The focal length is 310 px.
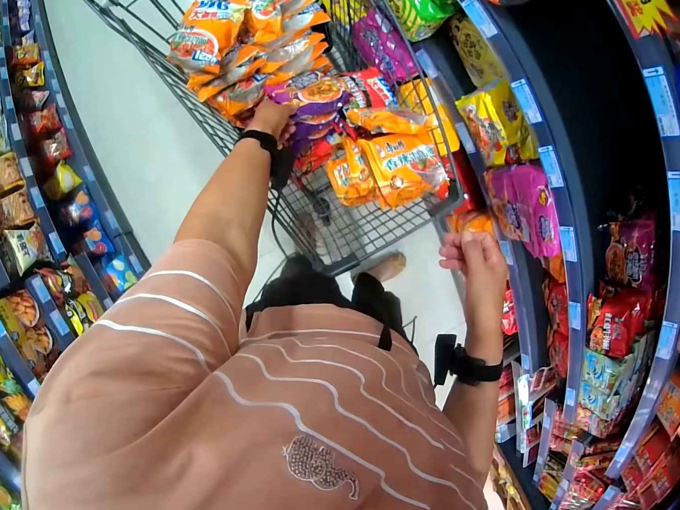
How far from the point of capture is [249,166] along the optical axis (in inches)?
14.41

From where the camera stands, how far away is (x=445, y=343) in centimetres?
40.1

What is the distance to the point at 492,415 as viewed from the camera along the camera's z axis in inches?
12.97

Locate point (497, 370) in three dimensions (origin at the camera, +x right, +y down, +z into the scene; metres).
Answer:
(0.214, 0.149, 0.347)

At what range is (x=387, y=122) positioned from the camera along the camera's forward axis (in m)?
0.540

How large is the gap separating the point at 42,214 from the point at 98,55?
30.85 inches

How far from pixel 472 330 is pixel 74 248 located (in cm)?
135.5

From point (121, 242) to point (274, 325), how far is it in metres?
1.089

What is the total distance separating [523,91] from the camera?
432mm

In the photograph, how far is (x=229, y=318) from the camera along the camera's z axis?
0.219 m

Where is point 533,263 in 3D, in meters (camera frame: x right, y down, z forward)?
(0.635, 0.031, 0.853)

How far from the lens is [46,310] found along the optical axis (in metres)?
0.594

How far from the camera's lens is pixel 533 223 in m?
0.572

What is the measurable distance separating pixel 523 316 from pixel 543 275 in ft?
0.485

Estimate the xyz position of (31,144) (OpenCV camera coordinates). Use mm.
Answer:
(-1246, -467, 717)

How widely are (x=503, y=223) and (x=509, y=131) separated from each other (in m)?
0.245

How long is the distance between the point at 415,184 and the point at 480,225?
0.399 metres

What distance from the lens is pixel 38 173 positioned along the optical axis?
770 mm
